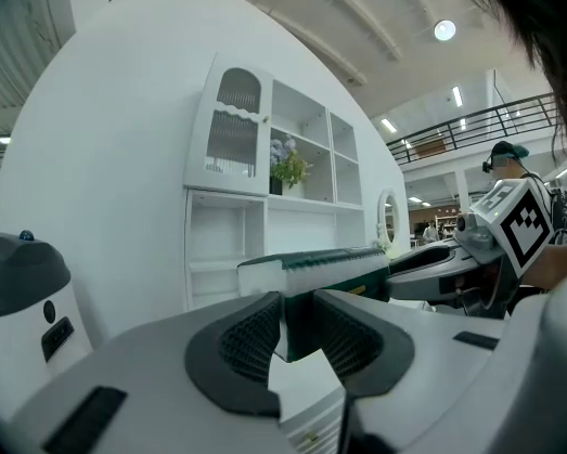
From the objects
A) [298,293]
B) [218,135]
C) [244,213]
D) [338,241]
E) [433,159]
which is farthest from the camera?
[433,159]

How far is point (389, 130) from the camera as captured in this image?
179.48 inches

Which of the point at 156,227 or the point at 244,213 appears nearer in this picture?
the point at 156,227

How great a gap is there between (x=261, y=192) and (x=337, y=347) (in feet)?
1.839

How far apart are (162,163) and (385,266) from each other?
853mm

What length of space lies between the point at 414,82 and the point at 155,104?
21.825 feet

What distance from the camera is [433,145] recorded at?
3.425m

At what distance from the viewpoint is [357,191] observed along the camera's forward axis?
101.1 centimetres

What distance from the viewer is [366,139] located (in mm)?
1638

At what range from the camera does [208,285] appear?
2.322 ft

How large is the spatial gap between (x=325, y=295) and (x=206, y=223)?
724 mm

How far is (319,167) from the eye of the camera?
90.8 cm

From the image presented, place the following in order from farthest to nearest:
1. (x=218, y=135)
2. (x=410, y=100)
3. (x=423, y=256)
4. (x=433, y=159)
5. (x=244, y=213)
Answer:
1. (x=410, y=100)
2. (x=433, y=159)
3. (x=244, y=213)
4. (x=218, y=135)
5. (x=423, y=256)

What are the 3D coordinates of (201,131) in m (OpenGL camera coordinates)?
(-0.288, 0.323, -0.479)

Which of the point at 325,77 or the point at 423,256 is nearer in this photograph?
the point at 423,256

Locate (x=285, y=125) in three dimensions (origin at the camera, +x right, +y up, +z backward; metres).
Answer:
(0.009, 0.674, -0.966)

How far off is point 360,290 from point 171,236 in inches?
29.00

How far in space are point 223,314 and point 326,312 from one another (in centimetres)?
6.3

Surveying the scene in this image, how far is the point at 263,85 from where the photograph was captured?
0.611m

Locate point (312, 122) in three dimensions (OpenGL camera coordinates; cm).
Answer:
(19.2, 69.5, -95.8)

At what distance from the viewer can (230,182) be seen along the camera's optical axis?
53.5 cm

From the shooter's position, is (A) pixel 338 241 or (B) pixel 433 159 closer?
(A) pixel 338 241

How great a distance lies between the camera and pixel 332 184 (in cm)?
84.4
